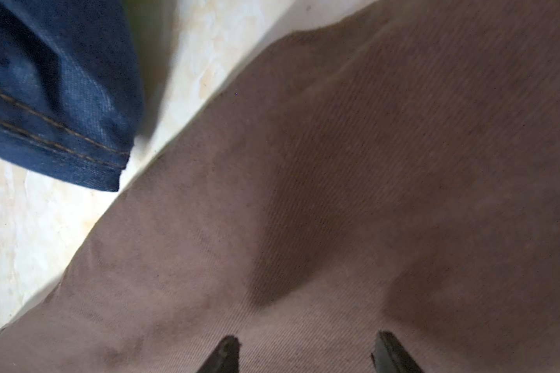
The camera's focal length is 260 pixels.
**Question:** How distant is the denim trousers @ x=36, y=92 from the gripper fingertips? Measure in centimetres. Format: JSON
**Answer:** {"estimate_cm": 12.5}

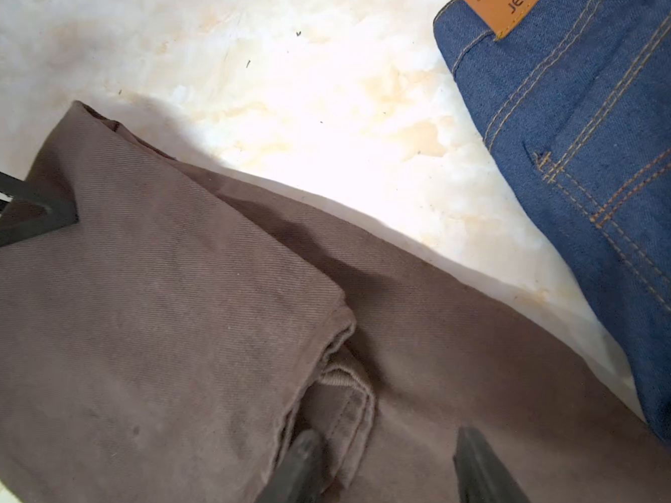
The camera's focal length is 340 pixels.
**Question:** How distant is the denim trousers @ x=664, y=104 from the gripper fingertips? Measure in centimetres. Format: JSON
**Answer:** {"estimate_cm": 16.6}

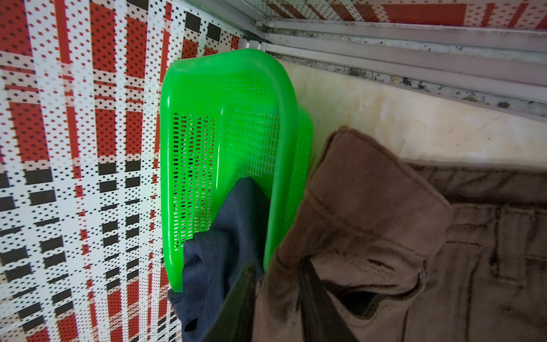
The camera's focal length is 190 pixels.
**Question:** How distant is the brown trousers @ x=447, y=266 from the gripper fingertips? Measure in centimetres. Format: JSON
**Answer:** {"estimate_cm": 14.7}

